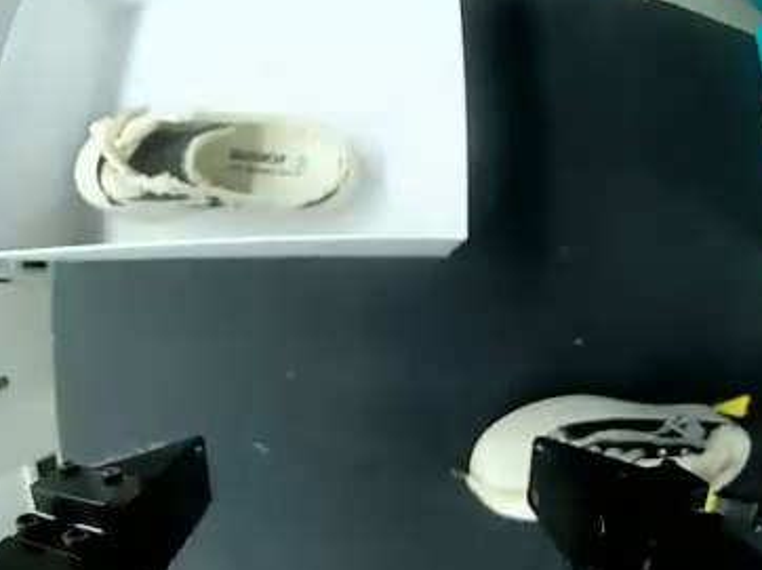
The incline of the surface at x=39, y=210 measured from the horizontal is 89 deg.
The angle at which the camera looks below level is 85 deg.
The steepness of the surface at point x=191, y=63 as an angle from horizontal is 0 deg.
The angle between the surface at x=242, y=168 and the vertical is 88 deg.
